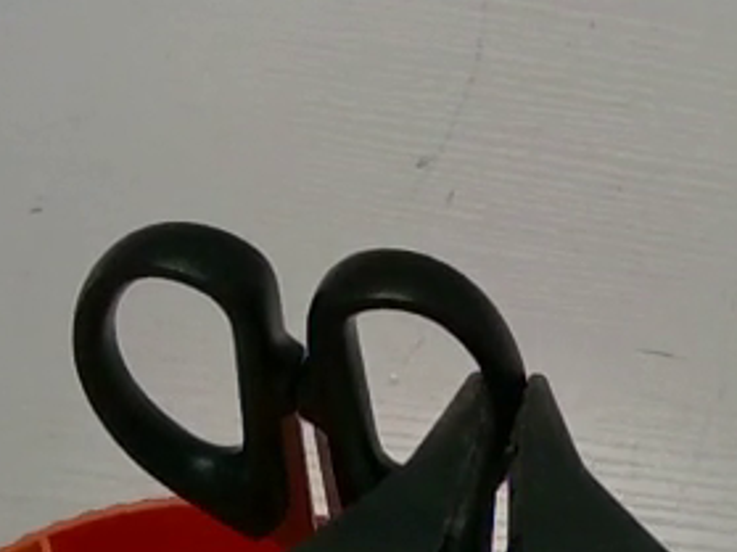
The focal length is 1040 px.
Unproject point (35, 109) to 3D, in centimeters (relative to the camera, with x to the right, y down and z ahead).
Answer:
(-10.8, -5.5, 36.6)

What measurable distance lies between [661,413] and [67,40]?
237mm

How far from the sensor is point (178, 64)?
36.5 cm

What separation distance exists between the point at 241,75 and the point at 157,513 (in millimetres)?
191

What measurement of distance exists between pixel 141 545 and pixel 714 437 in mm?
161

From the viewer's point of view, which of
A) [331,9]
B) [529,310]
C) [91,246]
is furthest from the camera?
[331,9]

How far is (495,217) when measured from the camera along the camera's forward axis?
12.70 inches

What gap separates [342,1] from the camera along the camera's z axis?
1.199 ft

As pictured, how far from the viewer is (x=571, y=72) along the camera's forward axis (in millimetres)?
340

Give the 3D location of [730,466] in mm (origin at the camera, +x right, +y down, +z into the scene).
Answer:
(102, 54, 279)

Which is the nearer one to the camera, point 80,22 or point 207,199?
point 207,199

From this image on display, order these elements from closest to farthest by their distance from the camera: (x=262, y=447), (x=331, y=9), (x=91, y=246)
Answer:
(x=262, y=447) < (x=91, y=246) < (x=331, y=9)

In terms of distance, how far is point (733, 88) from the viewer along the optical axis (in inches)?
12.93

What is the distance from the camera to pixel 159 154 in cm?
35.1

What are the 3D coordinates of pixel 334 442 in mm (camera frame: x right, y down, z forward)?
(-5, 24, 155)

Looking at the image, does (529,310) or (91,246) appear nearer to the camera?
(529,310)

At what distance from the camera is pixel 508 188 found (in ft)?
1.070

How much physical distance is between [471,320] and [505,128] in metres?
0.199

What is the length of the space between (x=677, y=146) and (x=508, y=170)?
0.055m

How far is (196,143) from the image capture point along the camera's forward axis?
35.1 centimetres

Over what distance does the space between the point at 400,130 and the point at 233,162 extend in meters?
0.054

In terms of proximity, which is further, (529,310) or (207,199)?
(207,199)

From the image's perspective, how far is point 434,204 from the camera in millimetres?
328
